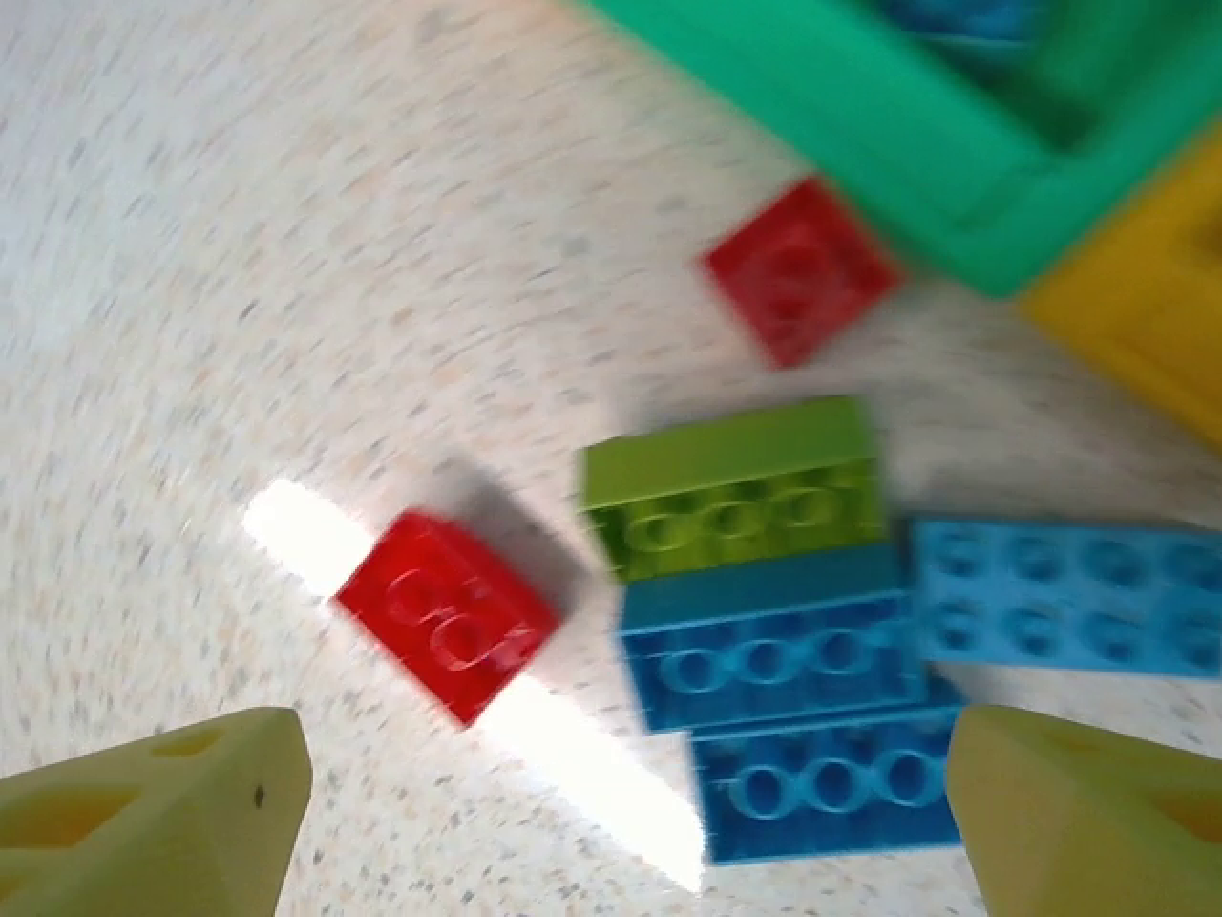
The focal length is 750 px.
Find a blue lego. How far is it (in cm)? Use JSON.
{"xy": [1012, 593], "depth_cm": 16.3}
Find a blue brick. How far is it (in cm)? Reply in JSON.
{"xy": [850, 782], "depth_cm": 17.2}
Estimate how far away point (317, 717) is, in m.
0.216
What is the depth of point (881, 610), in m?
0.165
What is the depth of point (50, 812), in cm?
7.0
